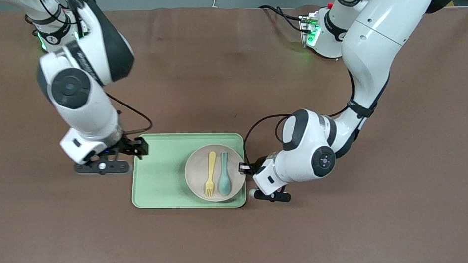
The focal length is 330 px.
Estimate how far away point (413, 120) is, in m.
1.183
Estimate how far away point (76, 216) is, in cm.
108.6
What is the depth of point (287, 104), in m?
1.218
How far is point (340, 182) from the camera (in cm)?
110.4
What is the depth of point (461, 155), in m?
1.133
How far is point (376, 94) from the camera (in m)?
0.739
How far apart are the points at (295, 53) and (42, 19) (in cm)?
93.9
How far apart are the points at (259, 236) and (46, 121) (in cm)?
87.1
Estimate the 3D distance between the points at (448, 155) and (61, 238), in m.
1.345
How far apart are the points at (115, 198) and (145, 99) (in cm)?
39.0
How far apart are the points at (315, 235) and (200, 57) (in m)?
0.780
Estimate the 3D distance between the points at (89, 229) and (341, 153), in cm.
79.6
